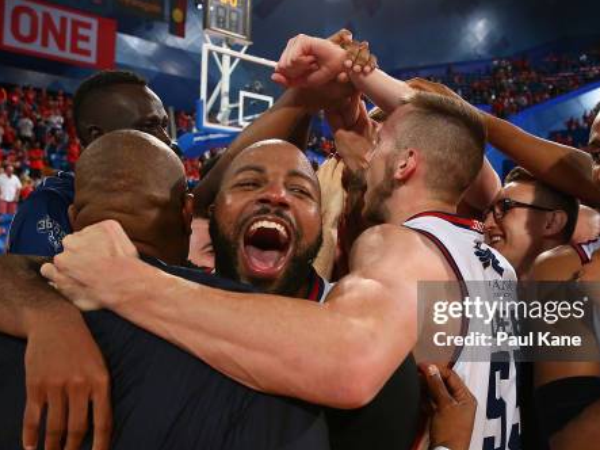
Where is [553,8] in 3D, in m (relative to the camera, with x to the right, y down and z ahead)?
(10.60, -9.05, 25.71)

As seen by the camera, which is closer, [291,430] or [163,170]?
[291,430]

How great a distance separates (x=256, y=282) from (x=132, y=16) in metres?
19.8

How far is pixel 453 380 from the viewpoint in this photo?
5.01ft

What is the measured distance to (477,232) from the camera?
188 centimetres

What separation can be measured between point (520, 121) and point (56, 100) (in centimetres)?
1339

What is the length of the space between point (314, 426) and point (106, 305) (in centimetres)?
46

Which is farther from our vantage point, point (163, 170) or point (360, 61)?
point (360, 61)

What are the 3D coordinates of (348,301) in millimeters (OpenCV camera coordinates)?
(100, 157, 1279)

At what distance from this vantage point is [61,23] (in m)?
17.1

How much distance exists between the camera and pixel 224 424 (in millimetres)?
1166

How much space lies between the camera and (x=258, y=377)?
1.15 m

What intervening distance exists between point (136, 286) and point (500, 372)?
108 cm

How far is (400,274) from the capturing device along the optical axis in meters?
1.47

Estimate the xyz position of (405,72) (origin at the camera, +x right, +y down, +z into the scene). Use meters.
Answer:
(4.71, -6.78, 27.74)

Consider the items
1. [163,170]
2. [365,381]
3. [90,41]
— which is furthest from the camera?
[90,41]

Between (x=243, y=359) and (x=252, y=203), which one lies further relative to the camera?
(x=252, y=203)

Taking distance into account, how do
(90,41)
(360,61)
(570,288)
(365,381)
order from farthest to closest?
1. (90,41)
2. (360,61)
3. (570,288)
4. (365,381)

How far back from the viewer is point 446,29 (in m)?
27.4

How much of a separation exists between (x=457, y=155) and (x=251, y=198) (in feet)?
2.26

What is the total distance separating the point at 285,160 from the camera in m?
2.11

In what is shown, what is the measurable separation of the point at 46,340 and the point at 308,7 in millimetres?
25042

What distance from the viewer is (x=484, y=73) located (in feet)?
85.2
